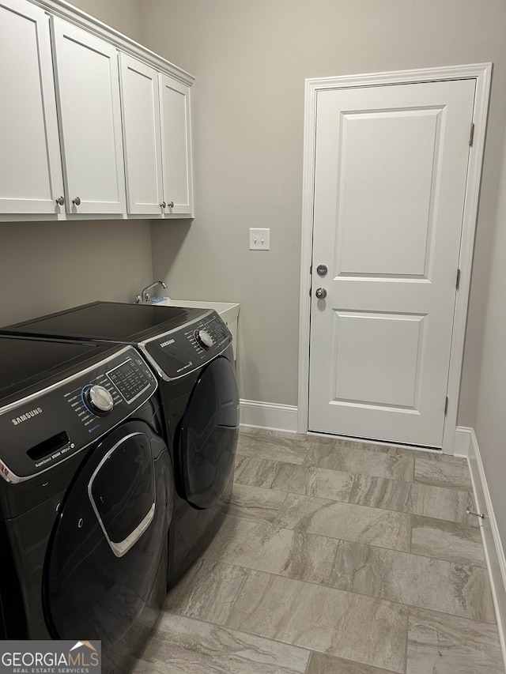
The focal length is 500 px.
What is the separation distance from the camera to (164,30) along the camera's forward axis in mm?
2898

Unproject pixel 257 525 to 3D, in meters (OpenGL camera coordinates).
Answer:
(0.02, -0.84, -2.25)

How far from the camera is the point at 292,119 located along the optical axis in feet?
9.12

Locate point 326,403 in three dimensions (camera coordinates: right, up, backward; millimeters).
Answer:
(447, -406, -3080)

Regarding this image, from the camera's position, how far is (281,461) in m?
2.82

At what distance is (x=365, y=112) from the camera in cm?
266

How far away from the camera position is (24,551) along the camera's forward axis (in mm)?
1046

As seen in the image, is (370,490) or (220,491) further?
(370,490)

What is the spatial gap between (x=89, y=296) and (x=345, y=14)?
1.95m

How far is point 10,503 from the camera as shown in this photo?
1.01m

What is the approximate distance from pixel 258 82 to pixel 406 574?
2.54 metres

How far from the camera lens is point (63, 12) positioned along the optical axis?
1831 millimetres

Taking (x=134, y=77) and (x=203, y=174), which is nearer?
(x=134, y=77)

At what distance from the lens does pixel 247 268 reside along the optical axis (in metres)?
3.05

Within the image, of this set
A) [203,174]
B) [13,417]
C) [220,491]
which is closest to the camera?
[13,417]

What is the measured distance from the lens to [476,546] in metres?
2.10

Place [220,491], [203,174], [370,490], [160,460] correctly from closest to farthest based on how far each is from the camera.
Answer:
[160,460]
[220,491]
[370,490]
[203,174]

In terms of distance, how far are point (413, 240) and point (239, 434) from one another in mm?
1539

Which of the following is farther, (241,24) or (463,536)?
(241,24)

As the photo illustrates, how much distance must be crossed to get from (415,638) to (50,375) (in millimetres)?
1425

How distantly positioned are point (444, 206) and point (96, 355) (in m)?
2.00

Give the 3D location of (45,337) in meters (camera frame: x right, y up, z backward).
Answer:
(-0.72, 0.00, -1.75)

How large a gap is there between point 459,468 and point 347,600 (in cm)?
124
